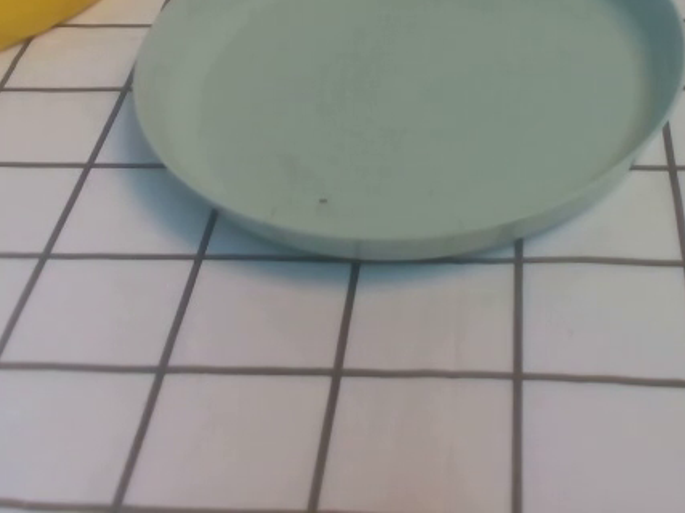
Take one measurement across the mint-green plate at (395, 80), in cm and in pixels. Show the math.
Actual span ≈ 19.5 cm
Edges: (135, 90), (681, 70)
Apparent span = √((681 - 135)² + (90 - 70)²) = 546 px
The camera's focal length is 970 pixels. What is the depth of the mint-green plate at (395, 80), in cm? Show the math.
Depth = focal length × actual span / apparent span = 970 × 19.5 / 546 = 34.6 cm
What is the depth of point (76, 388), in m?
0.282
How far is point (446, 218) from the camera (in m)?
0.316
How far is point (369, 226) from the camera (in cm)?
31.6
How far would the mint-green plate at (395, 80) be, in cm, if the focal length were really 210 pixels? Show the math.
Depth = focal length × actual span / apparent span = 210 × 19.5 / 546 = 7.5 cm
